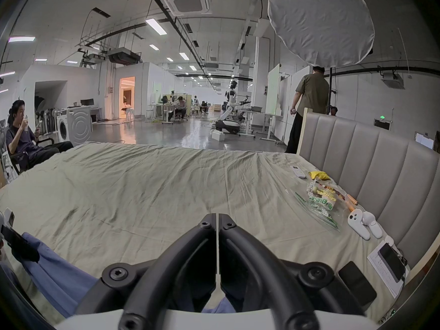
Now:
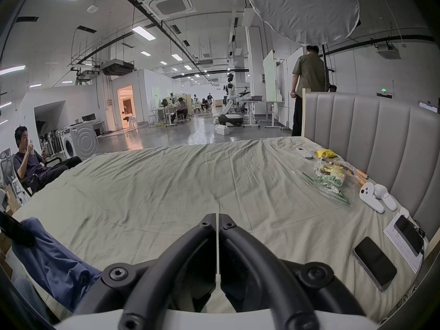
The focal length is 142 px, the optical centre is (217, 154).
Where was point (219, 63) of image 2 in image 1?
[224, 68]
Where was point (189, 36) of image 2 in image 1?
[200, 37]
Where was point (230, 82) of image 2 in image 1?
[232, 89]
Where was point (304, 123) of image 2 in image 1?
[301, 142]
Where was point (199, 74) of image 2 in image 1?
[202, 76]
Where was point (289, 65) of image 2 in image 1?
[293, 82]
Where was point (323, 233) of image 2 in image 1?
[309, 254]
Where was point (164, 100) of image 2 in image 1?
[165, 96]
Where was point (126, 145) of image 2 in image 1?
[120, 136]
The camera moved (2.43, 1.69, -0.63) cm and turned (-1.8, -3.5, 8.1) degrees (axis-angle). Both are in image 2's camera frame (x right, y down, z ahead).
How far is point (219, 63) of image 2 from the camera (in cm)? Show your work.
In image 1: (224, 68)
Lens distortion: too large to triangulate
Estimated depth ~ 620.1 cm
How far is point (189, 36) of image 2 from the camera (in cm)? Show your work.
In image 1: (200, 37)
Lens distortion: too large to triangulate
Estimated depth ~ 506.2 cm
